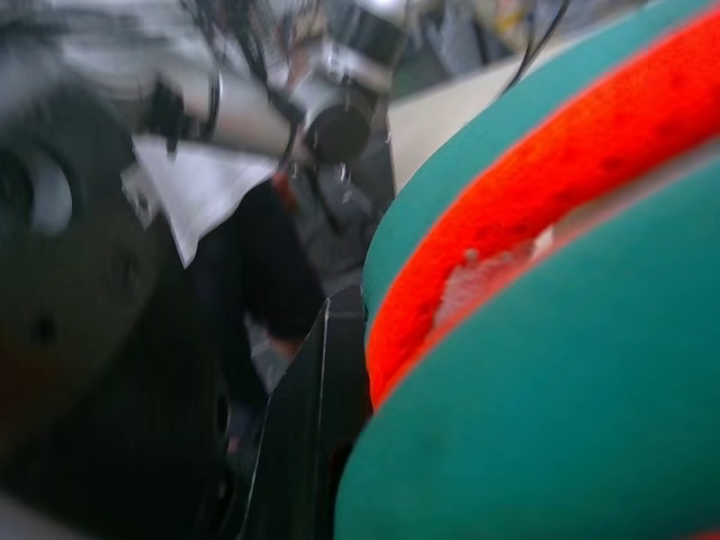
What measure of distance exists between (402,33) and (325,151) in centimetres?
11.5

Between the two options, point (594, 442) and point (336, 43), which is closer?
point (594, 442)

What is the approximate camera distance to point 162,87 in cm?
28.5

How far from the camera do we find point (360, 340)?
0.230ft

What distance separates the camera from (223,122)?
32.5 centimetres

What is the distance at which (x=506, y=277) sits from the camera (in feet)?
0.18

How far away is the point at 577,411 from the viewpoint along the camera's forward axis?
49mm

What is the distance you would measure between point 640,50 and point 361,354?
54 mm

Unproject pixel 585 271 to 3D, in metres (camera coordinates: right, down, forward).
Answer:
(0.027, 0.000, 0.051)

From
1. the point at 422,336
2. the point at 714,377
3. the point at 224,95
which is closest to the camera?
the point at 714,377

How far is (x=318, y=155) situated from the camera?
1.266 feet

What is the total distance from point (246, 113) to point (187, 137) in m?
0.05

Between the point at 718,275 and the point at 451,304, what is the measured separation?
3.0 cm

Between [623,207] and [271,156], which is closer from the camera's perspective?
[623,207]

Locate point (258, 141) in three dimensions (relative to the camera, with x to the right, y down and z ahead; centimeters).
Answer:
(-7.6, -10.2, 35.3)

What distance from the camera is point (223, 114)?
0.32 meters

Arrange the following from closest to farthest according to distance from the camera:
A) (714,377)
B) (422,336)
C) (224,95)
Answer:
1. (714,377)
2. (422,336)
3. (224,95)

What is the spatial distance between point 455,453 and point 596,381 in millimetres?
18

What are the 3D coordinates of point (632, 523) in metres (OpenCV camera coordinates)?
(0.031, 0.028, 0.049)

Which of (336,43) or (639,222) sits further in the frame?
(336,43)

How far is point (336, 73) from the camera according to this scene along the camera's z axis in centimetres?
36.3

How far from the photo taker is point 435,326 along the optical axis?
0.208ft

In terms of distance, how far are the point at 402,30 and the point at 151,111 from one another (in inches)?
8.28
